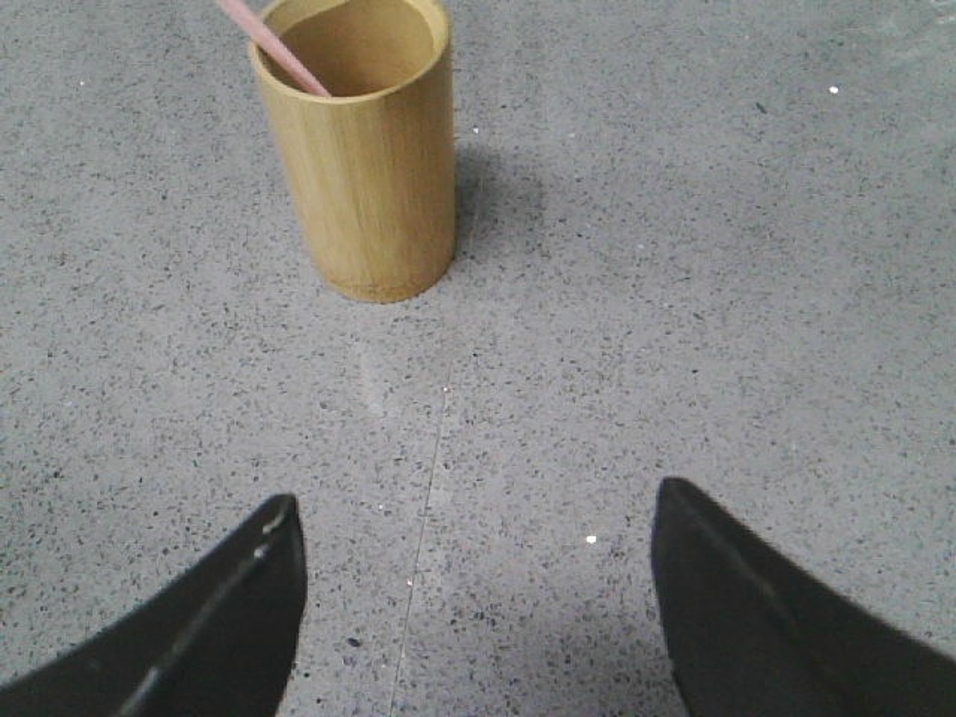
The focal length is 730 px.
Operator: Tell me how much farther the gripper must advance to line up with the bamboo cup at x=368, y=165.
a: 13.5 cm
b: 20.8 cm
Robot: b: 20.8 cm
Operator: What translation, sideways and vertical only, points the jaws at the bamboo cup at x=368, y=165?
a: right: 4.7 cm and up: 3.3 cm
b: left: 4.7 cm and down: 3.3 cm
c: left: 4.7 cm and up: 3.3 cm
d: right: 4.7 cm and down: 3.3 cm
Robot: c: left: 4.7 cm and up: 3.3 cm
